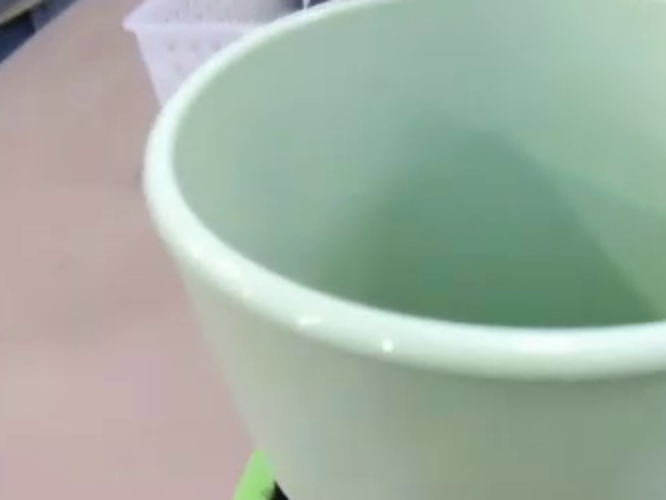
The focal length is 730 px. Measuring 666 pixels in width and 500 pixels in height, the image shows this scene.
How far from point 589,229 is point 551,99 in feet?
0.081

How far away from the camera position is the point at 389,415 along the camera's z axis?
0.061 metres

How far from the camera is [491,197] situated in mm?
123

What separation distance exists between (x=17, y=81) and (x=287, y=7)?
0.657 feet

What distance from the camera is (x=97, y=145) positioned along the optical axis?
15.37 inches

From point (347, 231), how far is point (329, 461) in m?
0.054

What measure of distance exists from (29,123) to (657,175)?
398mm

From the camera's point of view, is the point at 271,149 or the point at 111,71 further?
the point at 111,71

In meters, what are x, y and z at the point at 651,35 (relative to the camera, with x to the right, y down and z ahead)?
(0.047, -0.033, 0.099)

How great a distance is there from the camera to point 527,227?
0.125 meters

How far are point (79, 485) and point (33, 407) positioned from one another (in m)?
0.042

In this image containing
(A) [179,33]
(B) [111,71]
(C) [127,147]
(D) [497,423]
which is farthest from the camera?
(B) [111,71]

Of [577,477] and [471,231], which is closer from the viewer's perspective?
[577,477]

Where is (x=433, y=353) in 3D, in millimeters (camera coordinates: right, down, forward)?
(8, 8, 55)

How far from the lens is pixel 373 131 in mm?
114

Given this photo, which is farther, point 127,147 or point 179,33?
point 127,147

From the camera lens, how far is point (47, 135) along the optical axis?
0.404 metres

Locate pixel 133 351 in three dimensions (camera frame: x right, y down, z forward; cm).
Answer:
(-7.8, 3.9, 27.4)

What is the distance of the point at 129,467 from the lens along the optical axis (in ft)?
0.770

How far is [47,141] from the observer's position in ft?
1.310

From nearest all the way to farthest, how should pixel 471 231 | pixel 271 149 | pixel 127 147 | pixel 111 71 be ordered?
pixel 271 149 < pixel 471 231 < pixel 127 147 < pixel 111 71

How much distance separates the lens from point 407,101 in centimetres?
11.3

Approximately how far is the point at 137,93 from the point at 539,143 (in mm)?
361
